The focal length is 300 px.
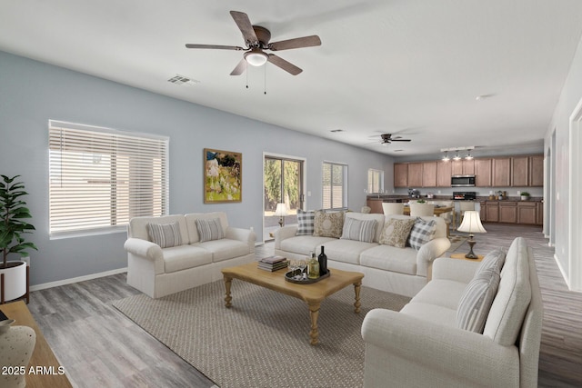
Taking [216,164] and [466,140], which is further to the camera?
[466,140]

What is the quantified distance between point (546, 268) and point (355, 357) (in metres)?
4.17

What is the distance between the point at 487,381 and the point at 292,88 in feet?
13.2

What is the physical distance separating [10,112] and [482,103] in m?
6.63

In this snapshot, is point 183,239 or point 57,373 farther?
point 183,239

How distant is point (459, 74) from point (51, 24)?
4.52 m

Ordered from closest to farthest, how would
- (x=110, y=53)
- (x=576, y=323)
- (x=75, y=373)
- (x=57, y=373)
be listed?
(x=57, y=373), (x=75, y=373), (x=576, y=323), (x=110, y=53)

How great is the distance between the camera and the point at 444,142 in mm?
8891

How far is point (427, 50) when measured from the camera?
321cm

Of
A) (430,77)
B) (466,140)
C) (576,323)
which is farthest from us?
(466,140)

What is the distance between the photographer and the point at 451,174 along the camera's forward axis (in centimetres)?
1118

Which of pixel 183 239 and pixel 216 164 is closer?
pixel 183 239

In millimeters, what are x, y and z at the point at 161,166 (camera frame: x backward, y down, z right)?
(-4875, -444, -2108)

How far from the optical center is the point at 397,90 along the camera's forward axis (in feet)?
14.7

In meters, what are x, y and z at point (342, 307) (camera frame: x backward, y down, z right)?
(-3.11, 1.18, 0.53)

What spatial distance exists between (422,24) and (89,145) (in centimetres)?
426

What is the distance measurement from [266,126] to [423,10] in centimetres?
442

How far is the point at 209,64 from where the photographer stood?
3631 mm

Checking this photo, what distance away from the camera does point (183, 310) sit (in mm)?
3035

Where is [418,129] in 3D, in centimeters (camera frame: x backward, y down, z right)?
(-717, -155, 306)

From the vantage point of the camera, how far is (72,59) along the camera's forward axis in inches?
139

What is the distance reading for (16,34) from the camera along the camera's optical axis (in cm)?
297

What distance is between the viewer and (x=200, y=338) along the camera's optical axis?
247 centimetres
